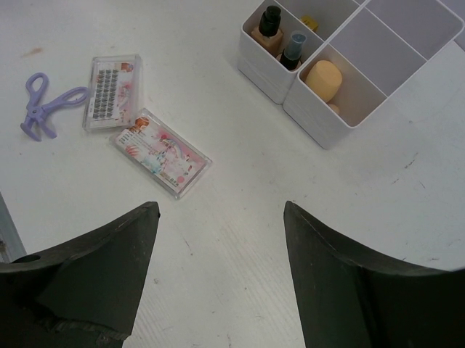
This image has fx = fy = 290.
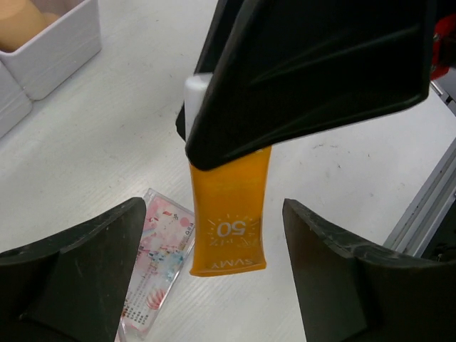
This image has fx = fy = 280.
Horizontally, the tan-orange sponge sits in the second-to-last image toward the right.
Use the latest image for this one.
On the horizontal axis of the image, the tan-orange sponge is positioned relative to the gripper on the left.
